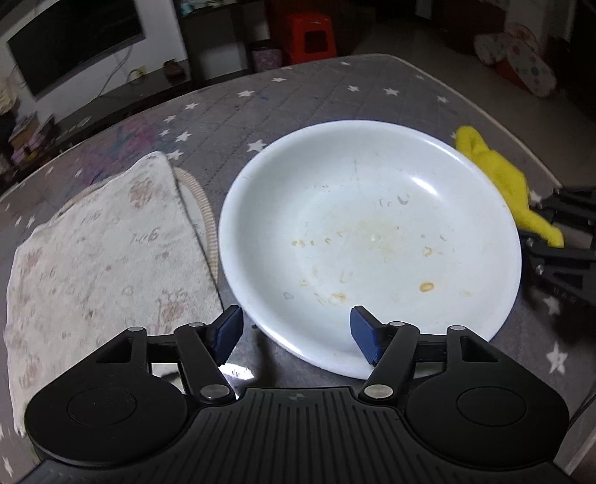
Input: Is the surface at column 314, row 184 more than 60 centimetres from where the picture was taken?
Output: no
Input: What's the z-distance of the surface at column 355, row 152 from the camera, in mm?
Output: about 244 millimetres
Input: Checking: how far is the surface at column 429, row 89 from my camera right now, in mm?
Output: about 375 millimetres
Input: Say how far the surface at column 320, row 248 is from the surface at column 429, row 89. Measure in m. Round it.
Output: about 0.37 metres
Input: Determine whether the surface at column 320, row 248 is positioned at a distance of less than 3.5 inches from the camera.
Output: no
